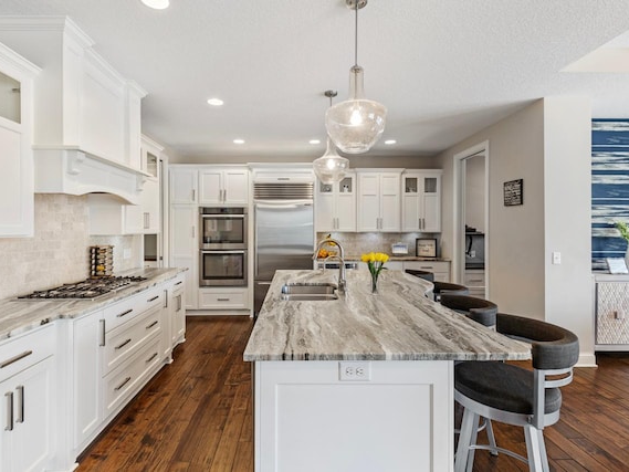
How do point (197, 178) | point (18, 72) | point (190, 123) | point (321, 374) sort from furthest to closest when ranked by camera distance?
point (197, 178)
point (190, 123)
point (18, 72)
point (321, 374)

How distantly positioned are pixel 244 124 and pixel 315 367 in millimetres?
3479

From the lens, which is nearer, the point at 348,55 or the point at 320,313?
the point at 320,313

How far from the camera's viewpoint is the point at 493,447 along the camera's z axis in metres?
1.79

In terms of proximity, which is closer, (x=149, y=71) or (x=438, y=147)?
(x=149, y=71)

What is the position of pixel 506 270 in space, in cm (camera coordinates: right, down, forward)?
(214, 38, 379)

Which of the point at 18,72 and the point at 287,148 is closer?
the point at 18,72

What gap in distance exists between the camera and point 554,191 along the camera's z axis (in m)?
3.24

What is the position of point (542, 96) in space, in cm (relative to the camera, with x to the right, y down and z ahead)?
(217, -133, 324)

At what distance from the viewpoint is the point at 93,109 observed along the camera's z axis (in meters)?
2.45

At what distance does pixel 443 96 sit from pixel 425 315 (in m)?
2.37

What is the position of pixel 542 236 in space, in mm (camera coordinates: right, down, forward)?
(2188, 0, 3266)

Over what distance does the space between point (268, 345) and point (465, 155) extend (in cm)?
452

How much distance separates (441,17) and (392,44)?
1.22 feet

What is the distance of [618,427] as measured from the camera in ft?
7.62

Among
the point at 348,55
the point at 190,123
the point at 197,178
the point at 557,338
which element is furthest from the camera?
the point at 197,178

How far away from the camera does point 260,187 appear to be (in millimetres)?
5171

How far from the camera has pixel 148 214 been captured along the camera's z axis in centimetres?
361

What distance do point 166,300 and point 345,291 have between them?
1852 mm

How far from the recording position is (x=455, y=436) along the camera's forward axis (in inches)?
87.6

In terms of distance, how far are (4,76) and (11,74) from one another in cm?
4

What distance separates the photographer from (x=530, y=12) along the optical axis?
197 cm

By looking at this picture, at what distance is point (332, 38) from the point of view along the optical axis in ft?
7.29
